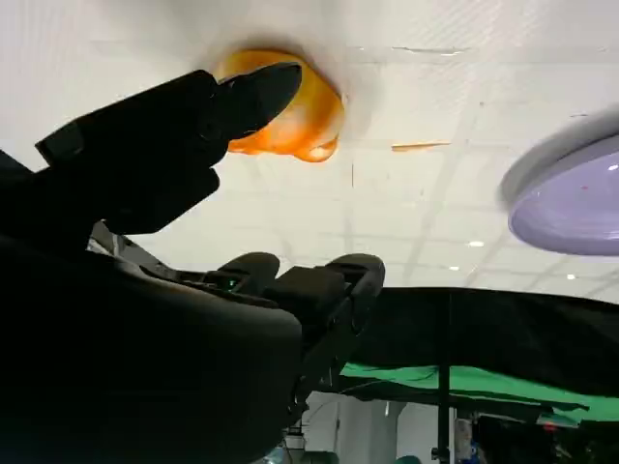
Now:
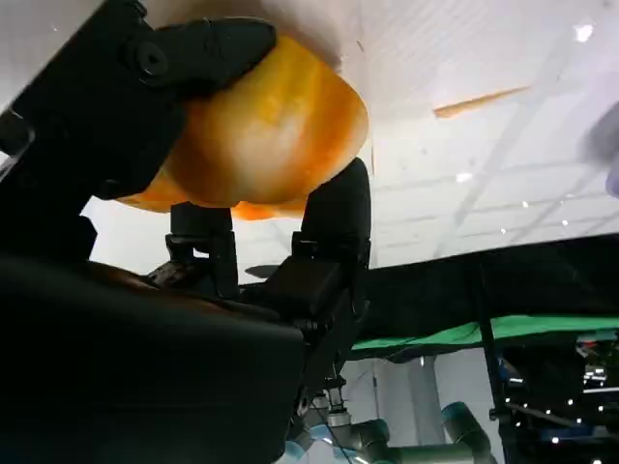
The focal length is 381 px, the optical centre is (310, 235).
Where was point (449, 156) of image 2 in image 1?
[405, 184]
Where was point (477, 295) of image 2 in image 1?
[442, 341]
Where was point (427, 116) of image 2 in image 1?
[388, 150]
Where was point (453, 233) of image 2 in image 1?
[415, 260]
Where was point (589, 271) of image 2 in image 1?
[546, 342]
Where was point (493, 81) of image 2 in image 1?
[427, 135]
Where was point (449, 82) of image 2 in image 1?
[400, 130]
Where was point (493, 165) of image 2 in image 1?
[438, 200]
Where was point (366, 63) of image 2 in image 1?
[350, 107]
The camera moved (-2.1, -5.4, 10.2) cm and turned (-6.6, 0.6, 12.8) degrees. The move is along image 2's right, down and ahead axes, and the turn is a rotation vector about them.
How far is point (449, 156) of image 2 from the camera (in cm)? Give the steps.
Same point in image 1: (405, 184)
Lens distortion: small
Without the rotation = (405, 184) rotated by (6.6, -0.6, -12.8) degrees = (384, 119)
Parallax in x = 384 - 449 = -65 px
Pixels from centre = 384 - 310 = 74 px
Depth = (focal length * move right - pixels from centre * move ahead) / parallax = (381 * (-2.1) - 74 * 10.2) / (-65) = (-800.1 - 754.8) / (-65) = -1554.9 / (-65) = 23.9 cm
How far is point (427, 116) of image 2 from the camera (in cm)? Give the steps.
Same point in image 1: (388, 150)
Lens distortion: small
Without the rotation = (388, 150) rotated by (6.6, -0.6, -12.8) degrees = (360, 88)
Parallax in x = 360 - 427 = -67 px
Pixels from centre = 360 - 310 = 50 px
Depth = (focal length * move right - pixels from centre * move ahead) / parallax = (381 * (-2.1) - 50 * 10.2) / (-67) = (-800.1 - 510) / (-67) = -1310.1 / (-67) = 19.6 cm
